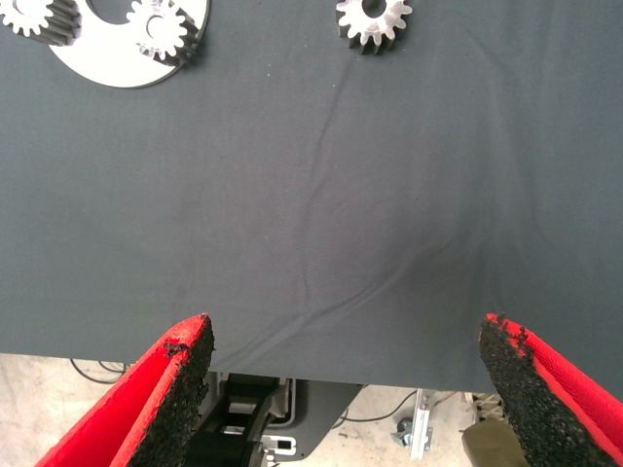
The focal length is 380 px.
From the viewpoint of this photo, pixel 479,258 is 30.1 centimeters away.
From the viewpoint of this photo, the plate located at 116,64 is 28.3 centimeters away.
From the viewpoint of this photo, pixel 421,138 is 29.0 centimeters away.
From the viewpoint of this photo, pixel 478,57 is 27.7 centimeters away.
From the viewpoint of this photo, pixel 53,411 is 128.4 centimeters away.
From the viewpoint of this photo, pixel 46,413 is 128.7 centimeters away.
